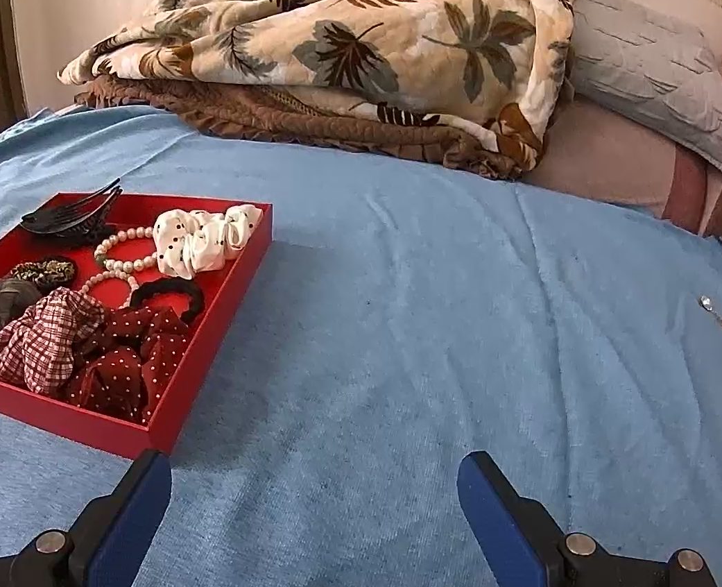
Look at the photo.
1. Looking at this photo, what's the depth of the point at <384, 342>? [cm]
29 centimetres
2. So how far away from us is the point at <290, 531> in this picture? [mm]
170 millimetres
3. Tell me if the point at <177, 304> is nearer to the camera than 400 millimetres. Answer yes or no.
yes
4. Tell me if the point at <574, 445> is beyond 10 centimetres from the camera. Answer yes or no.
yes
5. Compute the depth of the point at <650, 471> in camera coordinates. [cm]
21 centimetres
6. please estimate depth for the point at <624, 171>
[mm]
567 millimetres
